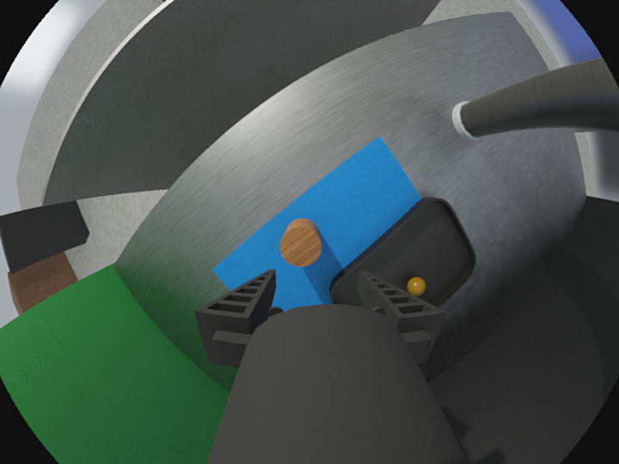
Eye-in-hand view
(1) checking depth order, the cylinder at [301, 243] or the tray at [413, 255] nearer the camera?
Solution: the cylinder
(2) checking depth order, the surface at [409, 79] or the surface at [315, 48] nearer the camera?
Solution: the surface at [409, 79]
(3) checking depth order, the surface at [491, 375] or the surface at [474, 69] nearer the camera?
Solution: the surface at [474, 69]
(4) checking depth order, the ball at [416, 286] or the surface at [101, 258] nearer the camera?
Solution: the ball at [416, 286]
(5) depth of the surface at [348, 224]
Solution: 38.8 centimeters
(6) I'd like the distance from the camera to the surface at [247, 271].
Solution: 41.0 centimeters
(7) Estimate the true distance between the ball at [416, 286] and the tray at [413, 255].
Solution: 6.4 centimeters
